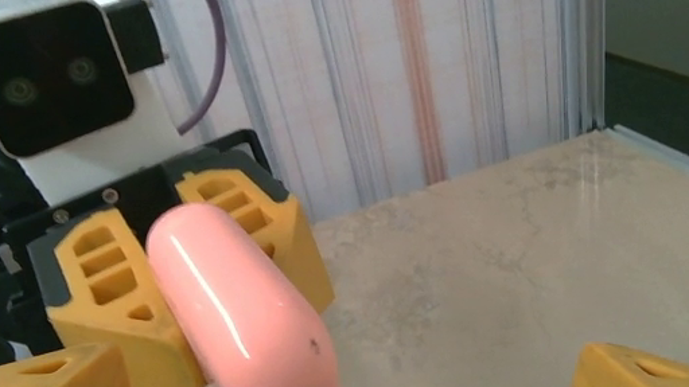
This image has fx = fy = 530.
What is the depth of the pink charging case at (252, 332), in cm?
9.8
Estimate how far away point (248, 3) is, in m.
0.64
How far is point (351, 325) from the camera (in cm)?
52.3
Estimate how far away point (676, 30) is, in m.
2.53
